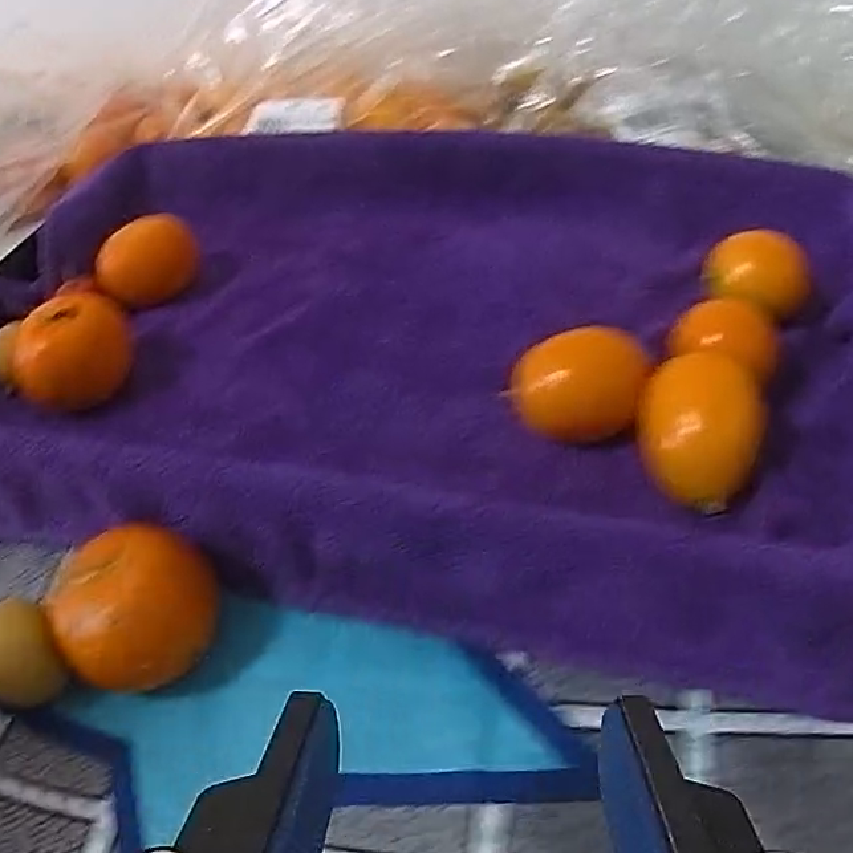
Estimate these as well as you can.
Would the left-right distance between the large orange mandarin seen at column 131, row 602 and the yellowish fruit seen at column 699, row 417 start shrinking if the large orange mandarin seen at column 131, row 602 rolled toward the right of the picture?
yes
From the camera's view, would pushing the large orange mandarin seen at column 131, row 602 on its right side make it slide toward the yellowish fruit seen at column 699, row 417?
no
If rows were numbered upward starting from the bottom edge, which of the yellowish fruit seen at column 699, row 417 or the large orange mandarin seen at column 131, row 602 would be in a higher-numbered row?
the yellowish fruit
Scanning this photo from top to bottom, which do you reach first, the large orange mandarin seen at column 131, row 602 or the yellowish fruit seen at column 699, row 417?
the yellowish fruit
